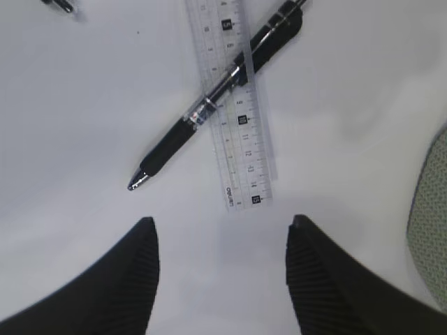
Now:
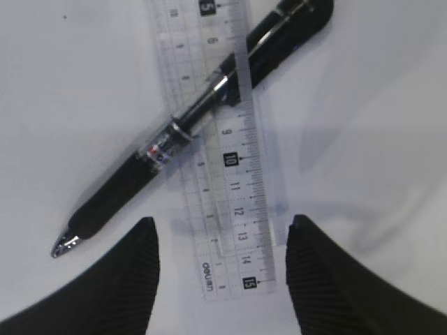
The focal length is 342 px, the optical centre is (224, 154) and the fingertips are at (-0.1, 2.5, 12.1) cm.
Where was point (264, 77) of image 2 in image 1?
[261, 66]
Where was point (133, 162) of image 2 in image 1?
[180, 123]
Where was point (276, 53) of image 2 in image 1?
[268, 51]
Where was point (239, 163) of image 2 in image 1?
[247, 122]
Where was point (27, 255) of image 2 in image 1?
[112, 189]
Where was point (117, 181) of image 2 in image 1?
[172, 136]
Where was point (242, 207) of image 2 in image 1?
[250, 150]
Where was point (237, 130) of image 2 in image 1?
[245, 101]
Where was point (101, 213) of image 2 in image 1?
[162, 158]
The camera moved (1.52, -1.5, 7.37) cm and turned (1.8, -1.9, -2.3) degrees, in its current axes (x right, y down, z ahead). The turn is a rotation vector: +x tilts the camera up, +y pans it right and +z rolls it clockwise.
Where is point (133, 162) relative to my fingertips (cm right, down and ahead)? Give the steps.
Same point in image 1: (180, 123)
Lens distortion: small
Corrected for the turn = (180, 123) rotated by (-1.8, 1.9, 2.3) degrees = (193, 132)
Parallax in x = 193 - 133 = 60 px
Pixels from centre = 193 - 224 = -31 px
Depth = (focal length · move right - pixels from centre · move ahead) / parallax = (342 · 1.52 - (-31) · 7.37) / 60 = (519.84 - (-228.47)) / 60 = 748.31 / 60 = 12.5 cm
Right of the camera = (x - centre x) · depth / focal length = (133 - 224) · 12.5 / 342 = -3.3 cm
Down from the camera = (y - centre y) · depth / focal length = (162 - 154) · 12.5 / 342 = 0.3 cm
Offset = (right, down, depth) - fingertips = (-3.3, 0.3, 12.5) - (-0.1, 2.5, 12.1) = (-3.2, -2.2, 0.4) cm
Between the fingers? no
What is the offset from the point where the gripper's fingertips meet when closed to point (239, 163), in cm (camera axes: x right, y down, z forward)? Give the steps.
Same point in image 1: (247, 122)
Lens distortion: small
Corrected for the turn = (247, 122) rotated by (-1.8, 1.9, 2.3) degrees = (259, 134)
Parallax in y = 134 - 163 = -29 px
Pixels from centre = 134 - 154 = -20 px
Depth = (focal length · move down - pixels from centre · move ahead) / parallax = (342 · (-1.5) - (-20) · 7.37) / (-29) = (-513 - (-147.4)) / (-29) = -365.6 / (-29) = 12.6 cm
Right of the camera = (x - centre x) · depth / focal length = (239 - 224) · 12.6 / 342 = 0.6 cm
Down from the camera = (y - centre y) · depth / focal length = (163 - 154) · 12.6 / 342 = 0.3 cm
Offset = (right, down, depth) - fingertips = (0.6, 0.3, 12.6) - (-0.1, 2.5, 12.1) = (0.7, -2.2, 0.5) cm
Between the fingers? no
